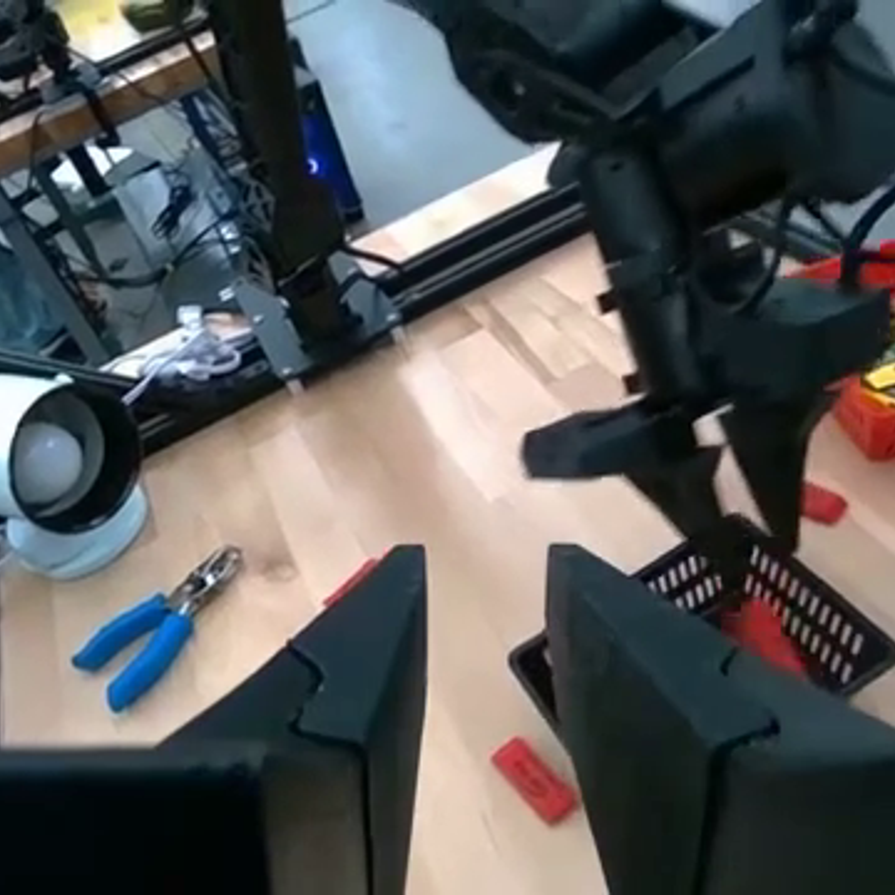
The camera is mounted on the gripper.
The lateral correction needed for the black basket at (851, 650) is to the right.
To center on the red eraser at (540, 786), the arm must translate right.
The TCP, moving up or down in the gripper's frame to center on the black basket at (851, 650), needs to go 18.2 cm down.
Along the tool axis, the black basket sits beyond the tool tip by 24.2 cm.
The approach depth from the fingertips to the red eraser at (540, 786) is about 23.7 cm.
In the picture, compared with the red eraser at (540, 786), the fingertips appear higher.
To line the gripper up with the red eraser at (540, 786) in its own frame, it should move 5.2 cm right and 26.3 cm down.
